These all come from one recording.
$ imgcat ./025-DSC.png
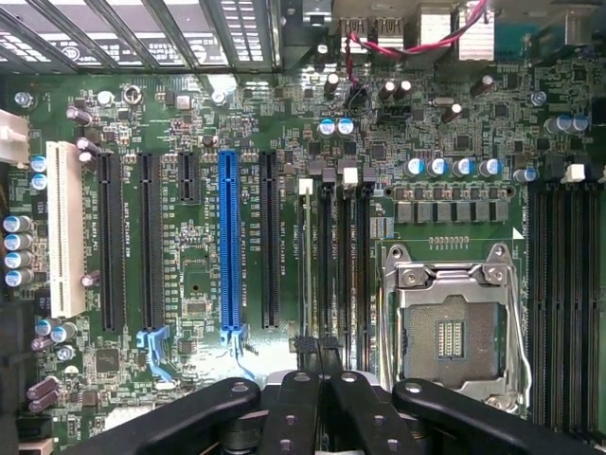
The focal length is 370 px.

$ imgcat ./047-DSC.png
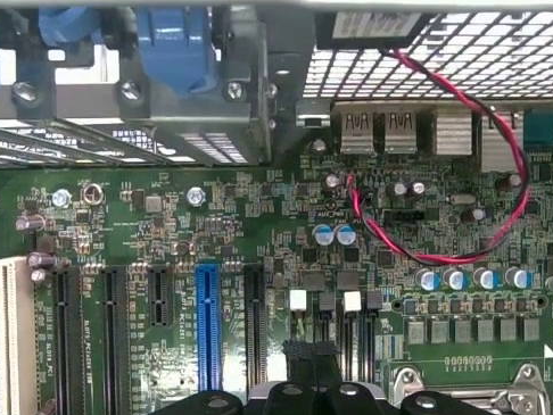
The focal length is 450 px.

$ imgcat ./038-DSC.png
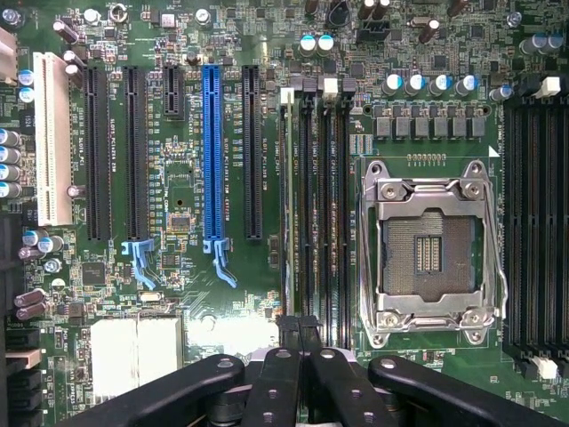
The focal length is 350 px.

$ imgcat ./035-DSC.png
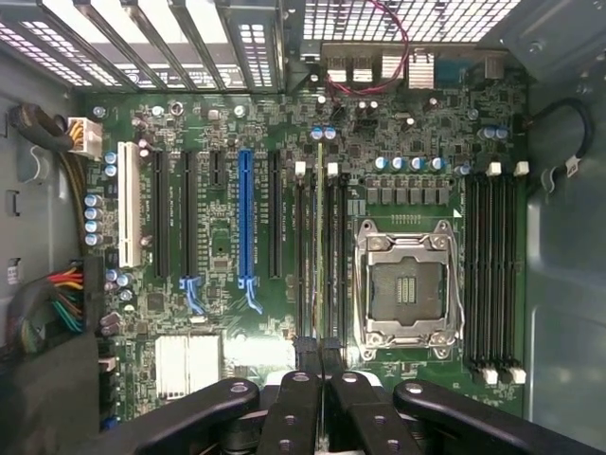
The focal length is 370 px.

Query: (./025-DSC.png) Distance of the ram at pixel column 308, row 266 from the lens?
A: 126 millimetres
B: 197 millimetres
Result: B
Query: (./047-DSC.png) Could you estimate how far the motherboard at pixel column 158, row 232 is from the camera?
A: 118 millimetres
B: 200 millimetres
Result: B
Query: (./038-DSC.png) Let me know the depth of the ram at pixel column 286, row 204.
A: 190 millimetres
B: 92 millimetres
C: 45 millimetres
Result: A
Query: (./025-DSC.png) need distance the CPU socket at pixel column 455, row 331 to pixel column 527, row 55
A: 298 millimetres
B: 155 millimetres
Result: B
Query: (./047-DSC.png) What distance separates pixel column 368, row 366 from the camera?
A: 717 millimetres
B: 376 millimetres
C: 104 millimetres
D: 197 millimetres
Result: D
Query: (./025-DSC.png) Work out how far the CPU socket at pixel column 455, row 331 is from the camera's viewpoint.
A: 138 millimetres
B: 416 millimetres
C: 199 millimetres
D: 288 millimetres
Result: C
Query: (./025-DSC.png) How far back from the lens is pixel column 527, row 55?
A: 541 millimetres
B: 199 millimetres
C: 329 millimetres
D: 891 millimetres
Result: B
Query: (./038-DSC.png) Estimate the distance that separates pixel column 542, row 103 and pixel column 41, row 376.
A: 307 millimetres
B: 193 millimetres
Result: A
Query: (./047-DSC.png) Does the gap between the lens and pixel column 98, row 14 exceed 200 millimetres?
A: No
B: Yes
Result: A
